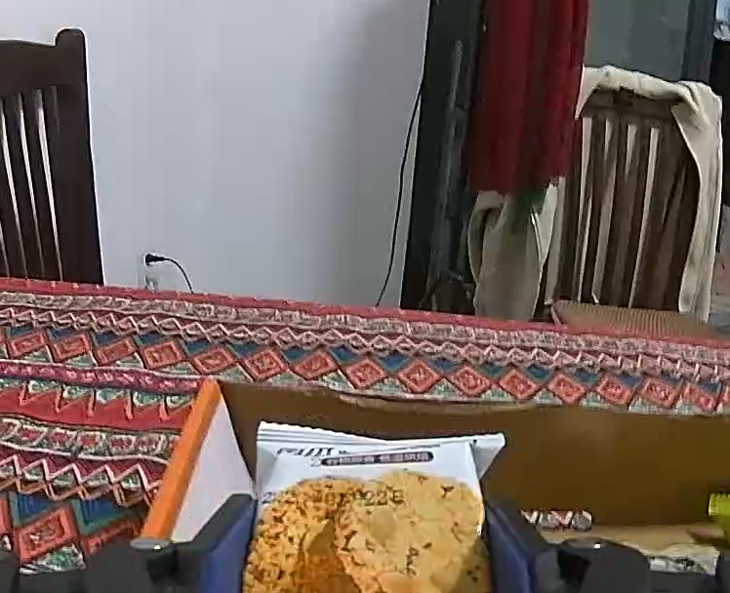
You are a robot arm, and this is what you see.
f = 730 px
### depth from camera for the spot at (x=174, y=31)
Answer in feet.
5.1

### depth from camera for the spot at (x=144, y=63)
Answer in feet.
4.6

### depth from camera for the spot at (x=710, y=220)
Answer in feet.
5.0

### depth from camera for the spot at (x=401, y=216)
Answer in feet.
6.2

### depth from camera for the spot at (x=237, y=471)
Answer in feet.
1.0

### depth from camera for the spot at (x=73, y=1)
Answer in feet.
3.4

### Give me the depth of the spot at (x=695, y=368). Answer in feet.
1.8

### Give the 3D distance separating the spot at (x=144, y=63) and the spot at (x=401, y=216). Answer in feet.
2.6

